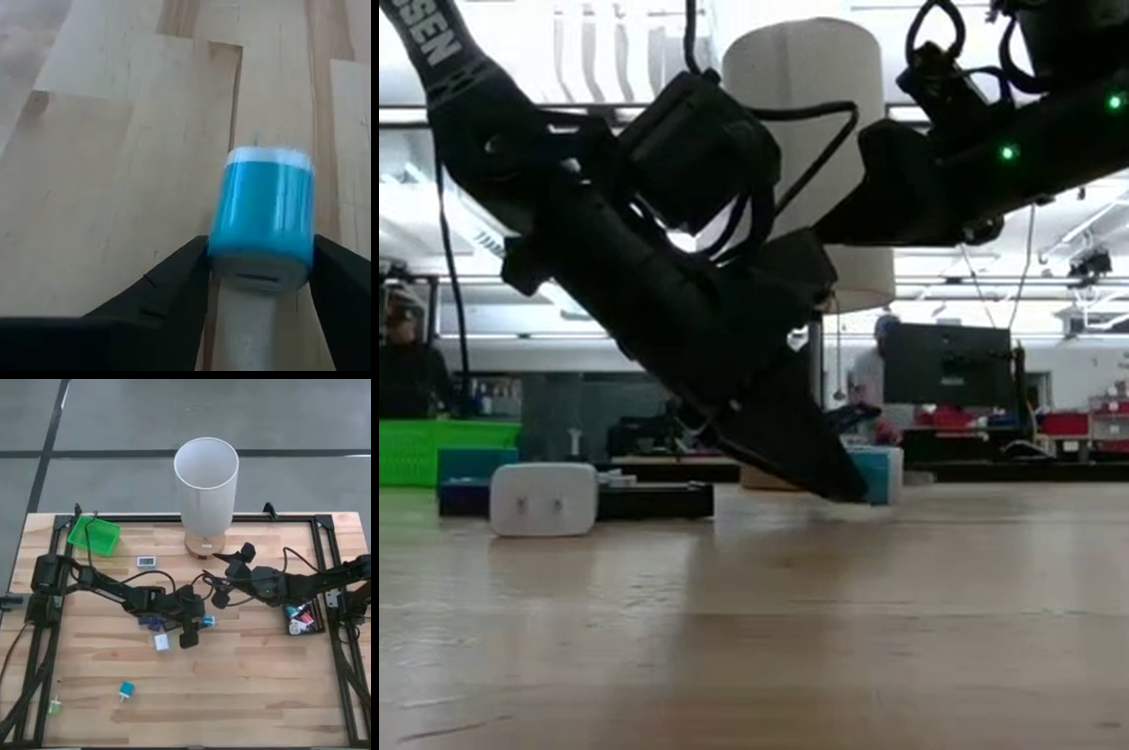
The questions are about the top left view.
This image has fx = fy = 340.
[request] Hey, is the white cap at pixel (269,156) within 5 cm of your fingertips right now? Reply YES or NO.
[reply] YES
